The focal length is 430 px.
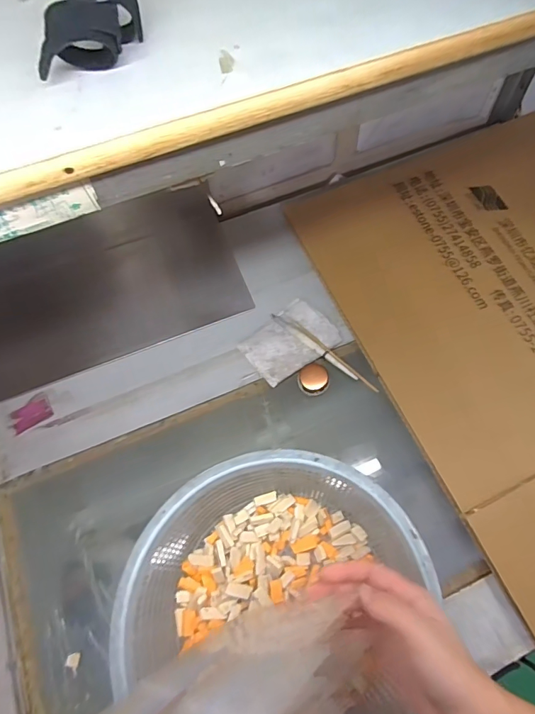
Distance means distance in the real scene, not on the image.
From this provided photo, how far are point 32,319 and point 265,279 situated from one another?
327 mm

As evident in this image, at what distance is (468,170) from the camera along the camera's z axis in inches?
25.02

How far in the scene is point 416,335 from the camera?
0.496m

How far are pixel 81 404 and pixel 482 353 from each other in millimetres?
472

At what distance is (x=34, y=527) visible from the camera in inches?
18.54

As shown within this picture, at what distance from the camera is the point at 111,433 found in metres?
0.501

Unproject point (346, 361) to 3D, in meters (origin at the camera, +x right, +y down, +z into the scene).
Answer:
(0.097, 0.006, 0.508)

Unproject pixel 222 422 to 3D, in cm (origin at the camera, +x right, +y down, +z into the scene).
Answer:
(-5.1, 7.8, 50.8)

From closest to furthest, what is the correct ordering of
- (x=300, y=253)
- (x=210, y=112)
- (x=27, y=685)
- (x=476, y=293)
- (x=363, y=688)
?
(x=210, y=112), (x=363, y=688), (x=27, y=685), (x=476, y=293), (x=300, y=253)

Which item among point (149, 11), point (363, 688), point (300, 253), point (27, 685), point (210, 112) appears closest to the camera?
point (210, 112)

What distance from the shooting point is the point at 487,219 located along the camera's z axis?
55.1cm

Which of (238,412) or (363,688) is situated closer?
(363,688)

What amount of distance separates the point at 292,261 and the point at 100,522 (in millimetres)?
386

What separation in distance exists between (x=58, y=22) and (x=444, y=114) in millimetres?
563

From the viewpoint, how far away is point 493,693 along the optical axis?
0.836ft

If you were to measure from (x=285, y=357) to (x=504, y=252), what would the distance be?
317 millimetres

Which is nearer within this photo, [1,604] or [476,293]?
[1,604]

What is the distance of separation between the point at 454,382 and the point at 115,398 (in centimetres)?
39.5

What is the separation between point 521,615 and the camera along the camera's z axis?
1.272 ft

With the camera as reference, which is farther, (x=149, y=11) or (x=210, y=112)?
(x=149, y=11)

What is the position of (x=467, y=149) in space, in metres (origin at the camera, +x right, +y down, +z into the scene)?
(0.308, -0.318, 0.631)

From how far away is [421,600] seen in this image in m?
0.284

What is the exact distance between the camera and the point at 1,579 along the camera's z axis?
43.5cm
